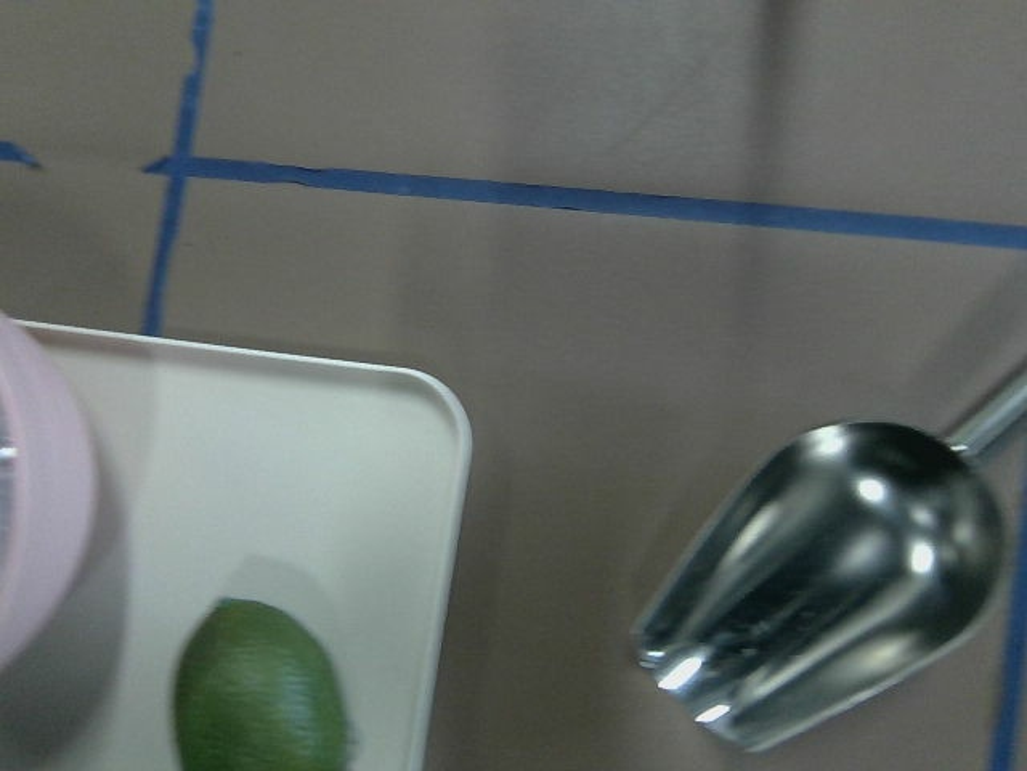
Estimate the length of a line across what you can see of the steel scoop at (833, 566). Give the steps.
Physical size ≈ 15.1 cm
Opposite edges: (648, 669), (984, 484)
Size in pixels = √((984 - 648)² + (669 - 484)²) = 384 px
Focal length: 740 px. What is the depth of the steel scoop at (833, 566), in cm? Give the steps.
Distance from the camera = focal length · physical size / size in pixels = 740 · 15.1 / 384 = 29.1 cm
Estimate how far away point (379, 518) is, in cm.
32.5
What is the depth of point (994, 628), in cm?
28.7
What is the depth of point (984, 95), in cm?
30.1
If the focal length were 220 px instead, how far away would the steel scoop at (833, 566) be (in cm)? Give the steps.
Distance from the camera = focal length · physical size / size in pixels = 220 · 15.1 / 384 = 8.7 cm
